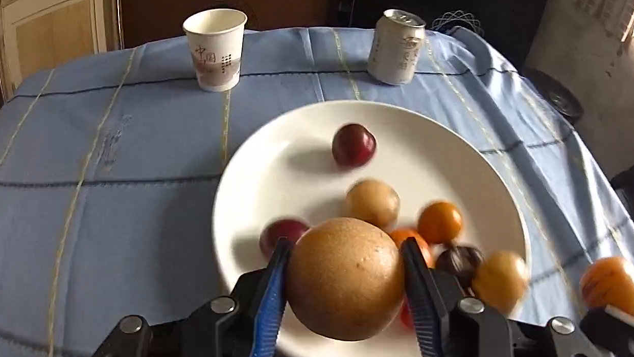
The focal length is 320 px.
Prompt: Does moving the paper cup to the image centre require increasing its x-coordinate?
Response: Yes.

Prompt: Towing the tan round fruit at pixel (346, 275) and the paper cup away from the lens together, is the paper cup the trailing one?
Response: No.

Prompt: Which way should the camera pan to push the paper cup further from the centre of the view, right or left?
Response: Right.

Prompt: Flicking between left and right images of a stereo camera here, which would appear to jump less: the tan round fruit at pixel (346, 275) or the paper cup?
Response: The paper cup.

